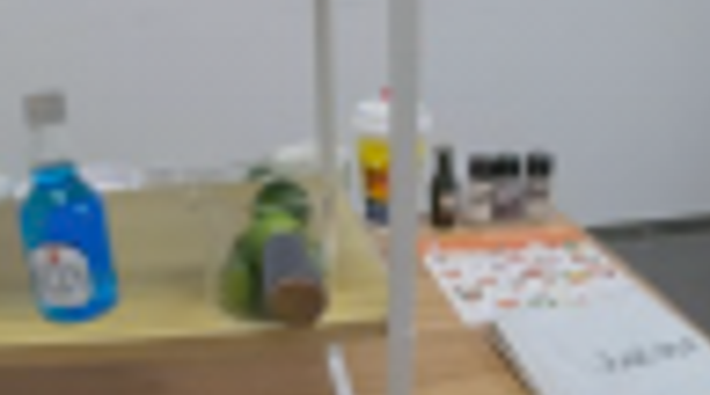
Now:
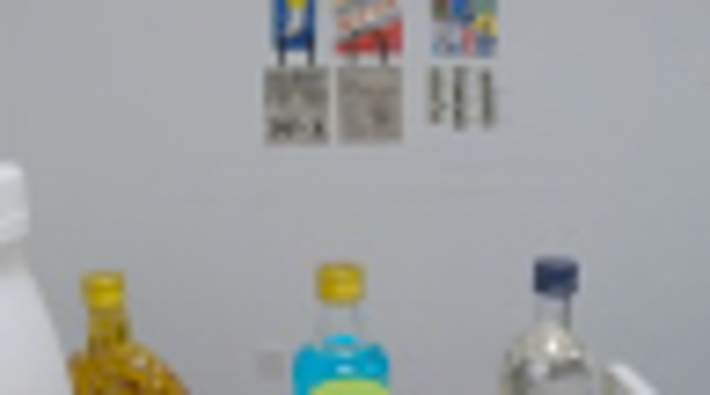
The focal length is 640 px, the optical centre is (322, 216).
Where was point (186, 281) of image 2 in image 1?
[79, 107]
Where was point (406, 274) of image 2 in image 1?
[289, 86]
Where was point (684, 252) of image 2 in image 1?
[568, 67]
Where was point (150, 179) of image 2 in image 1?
[40, 12]
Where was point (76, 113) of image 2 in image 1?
out of view
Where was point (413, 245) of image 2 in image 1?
[294, 57]
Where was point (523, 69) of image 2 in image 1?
out of view
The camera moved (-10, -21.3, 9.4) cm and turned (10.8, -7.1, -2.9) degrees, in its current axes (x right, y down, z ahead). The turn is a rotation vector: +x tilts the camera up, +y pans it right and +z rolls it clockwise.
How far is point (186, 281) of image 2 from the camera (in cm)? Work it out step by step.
Match in image 1: (79, 107)
Lens distortion: too large to triangulate
Estimated depth ≈ 199.3 cm
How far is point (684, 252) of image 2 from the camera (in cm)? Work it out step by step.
Match in image 1: (568, 67)
Lens distortion: too large to triangulate
Estimated depth ≈ 200.6 cm
